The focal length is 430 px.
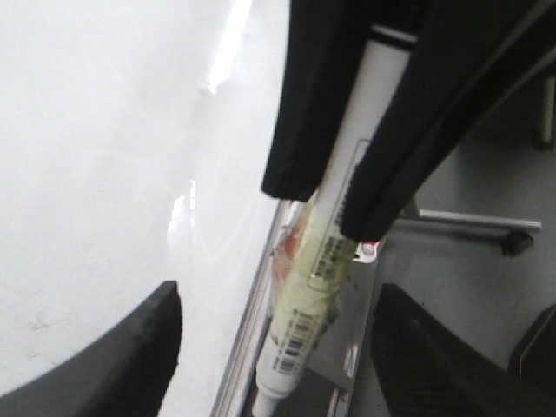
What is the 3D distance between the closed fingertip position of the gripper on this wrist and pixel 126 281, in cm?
20.3

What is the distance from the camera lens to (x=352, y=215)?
9.1 centimetres

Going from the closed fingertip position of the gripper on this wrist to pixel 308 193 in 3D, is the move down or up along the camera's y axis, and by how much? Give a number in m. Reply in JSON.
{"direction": "up", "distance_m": 0.033}

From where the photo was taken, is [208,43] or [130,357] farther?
[208,43]

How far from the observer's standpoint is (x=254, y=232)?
0.339 meters

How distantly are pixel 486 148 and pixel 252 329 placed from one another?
1130mm

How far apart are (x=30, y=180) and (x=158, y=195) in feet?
0.265

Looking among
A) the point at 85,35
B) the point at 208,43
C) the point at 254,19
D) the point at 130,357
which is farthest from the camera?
the point at 254,19

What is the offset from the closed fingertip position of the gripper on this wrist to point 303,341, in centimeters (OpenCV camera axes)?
(0.8, 1.1, 0.8)

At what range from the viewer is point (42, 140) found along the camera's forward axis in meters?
0.290

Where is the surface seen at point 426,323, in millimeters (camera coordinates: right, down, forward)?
(31, 28, 92)

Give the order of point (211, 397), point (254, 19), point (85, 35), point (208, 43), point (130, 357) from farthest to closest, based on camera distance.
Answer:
point (254, 19) → point (208, 43) → point (85, 35) → point (211, 397) → point (130, 357)

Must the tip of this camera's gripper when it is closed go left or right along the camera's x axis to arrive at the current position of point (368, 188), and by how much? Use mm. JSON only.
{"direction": "right", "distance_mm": 18}

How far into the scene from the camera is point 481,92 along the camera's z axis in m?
0.088

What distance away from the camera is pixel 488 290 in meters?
1.046

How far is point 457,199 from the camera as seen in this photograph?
1187mm

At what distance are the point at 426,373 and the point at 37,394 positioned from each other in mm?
67

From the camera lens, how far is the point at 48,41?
30.9cm

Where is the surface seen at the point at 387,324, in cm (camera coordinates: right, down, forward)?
(2.6, 3.2, 10.4)

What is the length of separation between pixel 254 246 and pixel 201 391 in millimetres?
107

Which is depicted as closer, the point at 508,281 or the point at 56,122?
the point at 56,122

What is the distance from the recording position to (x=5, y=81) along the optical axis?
0.290 meters

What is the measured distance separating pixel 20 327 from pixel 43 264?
39mm

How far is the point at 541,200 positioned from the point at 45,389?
127.4cm

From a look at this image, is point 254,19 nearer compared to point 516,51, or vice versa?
point 516,51

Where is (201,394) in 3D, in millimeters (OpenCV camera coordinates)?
(-52, 137, 292)

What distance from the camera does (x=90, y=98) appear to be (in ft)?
1.021
